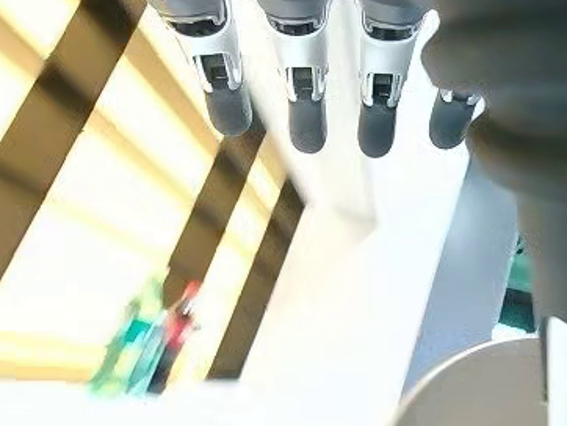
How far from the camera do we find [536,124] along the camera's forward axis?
63 millimetres

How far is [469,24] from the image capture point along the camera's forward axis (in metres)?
0.062

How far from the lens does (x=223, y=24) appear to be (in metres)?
0.127

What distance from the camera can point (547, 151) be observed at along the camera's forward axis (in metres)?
0.063

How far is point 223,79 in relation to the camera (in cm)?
15.7

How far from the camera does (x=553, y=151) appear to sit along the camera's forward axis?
0.062 m

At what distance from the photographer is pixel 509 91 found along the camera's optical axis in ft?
0.204

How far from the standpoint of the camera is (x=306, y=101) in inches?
6.92

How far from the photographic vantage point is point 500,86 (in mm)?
63

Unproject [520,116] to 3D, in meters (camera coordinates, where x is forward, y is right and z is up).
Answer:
(0.064, 0.032, 0.013)
